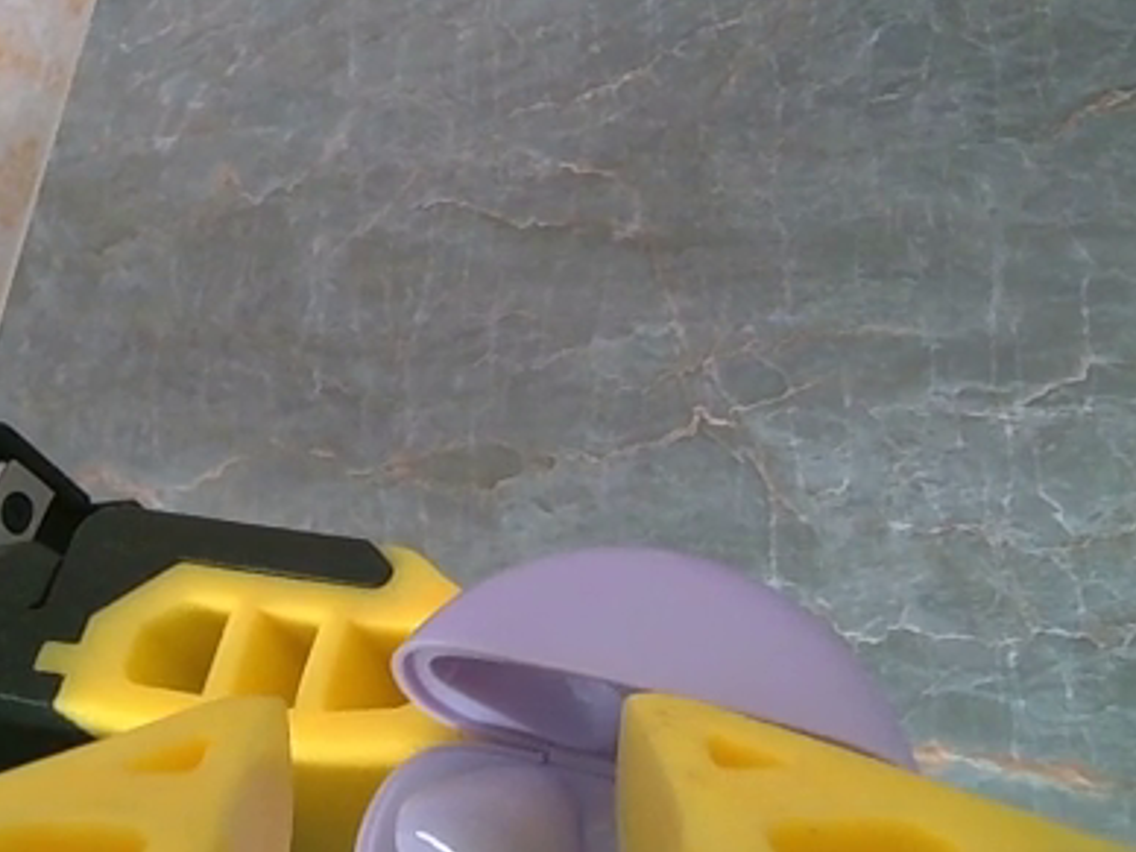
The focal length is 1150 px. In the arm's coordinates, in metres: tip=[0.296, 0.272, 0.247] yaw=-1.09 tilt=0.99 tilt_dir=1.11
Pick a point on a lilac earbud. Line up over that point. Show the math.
Lilac earbud: pixel (487, 838)
Where the gripper would land: (574, 735)
Gap right in the image ~ -0.006 m
Gap up in the image ~ -0.008 m
Image right, in the arm's axes = (cos(yaw), sin(yaw)) = (cos(-1.09), sin(-1.09)) = (0.462, -0.887)
Image up, in the arm's axes = (-sin(yaw), cos(yaw)) = (0.887, 0.462)
Move = gap right * image right + gap up * image up = -0.006 * (0.462, -0.887) + (-0.008) * (0.887, 0.462) = (-0.010, 0.002) m
New position = tip + move = (0.296, 0.272) + (-0.010, 0.002) = (0.286, 0.274) m
Length of the move = sqrt((-0.010)**2 + 0.002**2) = 0.010 m
Already lined up (within 0.02 m)? 0.010 < 0.02, so yes
